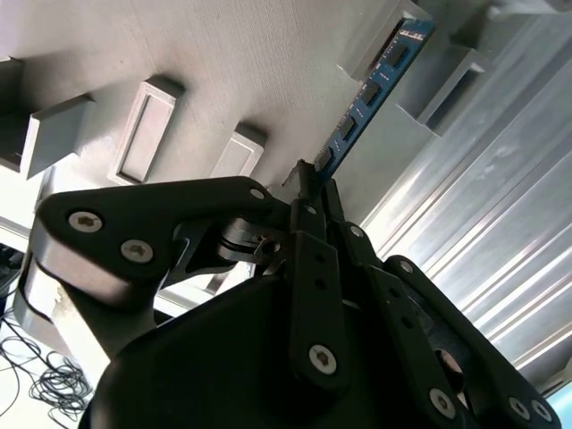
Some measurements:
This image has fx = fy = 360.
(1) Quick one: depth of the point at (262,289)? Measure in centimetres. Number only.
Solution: 8.6
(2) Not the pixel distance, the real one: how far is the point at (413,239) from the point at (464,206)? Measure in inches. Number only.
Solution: 1.4
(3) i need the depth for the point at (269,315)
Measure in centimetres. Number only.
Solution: 8.0
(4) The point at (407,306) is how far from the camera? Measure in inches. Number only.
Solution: 3.7
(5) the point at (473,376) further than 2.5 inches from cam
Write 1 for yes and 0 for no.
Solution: 1
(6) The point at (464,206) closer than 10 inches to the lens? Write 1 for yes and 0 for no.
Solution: 1
